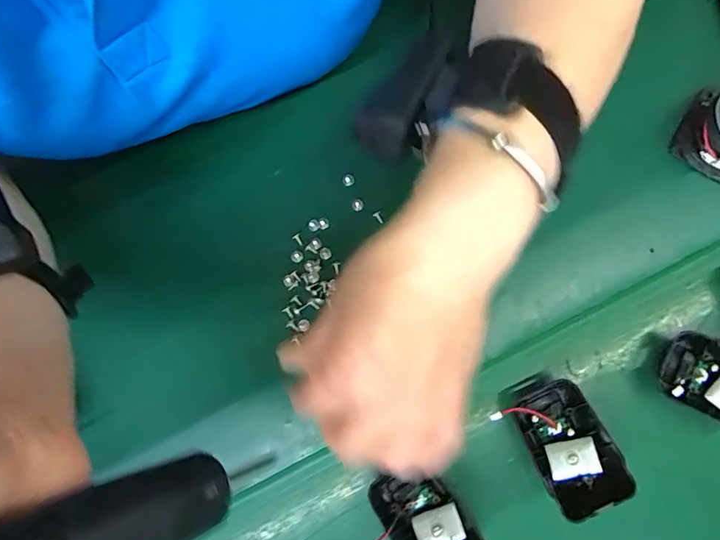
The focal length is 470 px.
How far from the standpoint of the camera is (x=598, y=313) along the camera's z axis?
11.23 inches

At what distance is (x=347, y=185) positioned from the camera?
31.2 cm

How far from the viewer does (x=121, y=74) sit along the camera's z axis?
23.5 cm

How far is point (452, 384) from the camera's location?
0.200 m

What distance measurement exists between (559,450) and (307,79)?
0.885 feet

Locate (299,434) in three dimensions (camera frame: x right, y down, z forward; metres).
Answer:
(-0.038, 0.106, 0.305)

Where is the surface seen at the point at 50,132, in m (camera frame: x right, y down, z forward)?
(-0.152, -0.068, 0.246)

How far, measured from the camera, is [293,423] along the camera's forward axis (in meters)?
0.305

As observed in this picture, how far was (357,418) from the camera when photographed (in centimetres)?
19.5

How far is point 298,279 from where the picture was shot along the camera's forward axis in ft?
0.994

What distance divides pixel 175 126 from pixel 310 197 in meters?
0.089

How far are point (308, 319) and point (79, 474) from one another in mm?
147

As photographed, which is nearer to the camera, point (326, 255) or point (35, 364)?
point (35, 364)

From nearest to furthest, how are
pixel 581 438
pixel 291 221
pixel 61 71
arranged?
pixel 61 71
pixel 581 438
pixel 291 221

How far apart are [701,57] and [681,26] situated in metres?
0.026

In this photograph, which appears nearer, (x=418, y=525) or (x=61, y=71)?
(x=61, y=71)

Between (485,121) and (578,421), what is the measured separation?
0.630ft

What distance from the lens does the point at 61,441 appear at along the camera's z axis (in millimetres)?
175

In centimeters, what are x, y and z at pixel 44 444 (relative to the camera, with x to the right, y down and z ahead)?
(-10.6, 5.9, 16.7)

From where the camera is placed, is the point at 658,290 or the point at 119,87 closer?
the point at 119,87

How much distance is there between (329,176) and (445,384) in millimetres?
172

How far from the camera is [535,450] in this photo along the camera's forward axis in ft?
0.859

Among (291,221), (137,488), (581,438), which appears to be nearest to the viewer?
(137,488)
